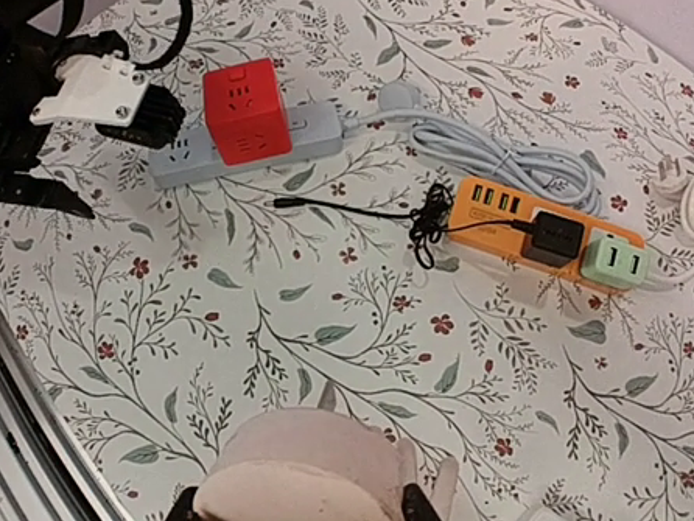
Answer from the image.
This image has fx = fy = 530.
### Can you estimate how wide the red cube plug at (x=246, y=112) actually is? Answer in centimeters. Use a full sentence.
The real width of the red cube plug at (x=246, y=112) is roughly 6.1 cm.

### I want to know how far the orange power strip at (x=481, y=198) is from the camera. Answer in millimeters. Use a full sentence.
The distance from the camera to the orange power strip at (x=481, y=198) is 390 mm.

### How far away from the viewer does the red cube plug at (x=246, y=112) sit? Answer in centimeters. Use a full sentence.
The distance from the camera to the red cube plug at (x=246, y=112) is 39.8 cm.

